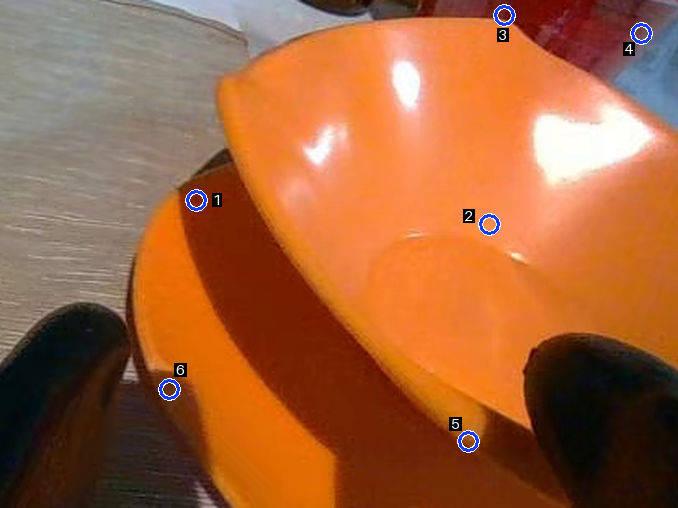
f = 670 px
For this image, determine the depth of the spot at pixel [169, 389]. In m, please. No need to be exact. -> 0.14
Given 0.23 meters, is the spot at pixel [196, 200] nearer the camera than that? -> Yes
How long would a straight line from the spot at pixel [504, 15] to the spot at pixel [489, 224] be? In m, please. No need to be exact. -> 0.13
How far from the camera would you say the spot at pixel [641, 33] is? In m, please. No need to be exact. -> 0.32
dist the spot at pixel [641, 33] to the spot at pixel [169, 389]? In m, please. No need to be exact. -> 0.28
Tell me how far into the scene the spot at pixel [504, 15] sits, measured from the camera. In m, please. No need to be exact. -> 0.31
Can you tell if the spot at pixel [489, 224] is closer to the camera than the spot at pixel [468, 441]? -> No
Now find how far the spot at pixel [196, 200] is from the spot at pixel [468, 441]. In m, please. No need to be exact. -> 0.11
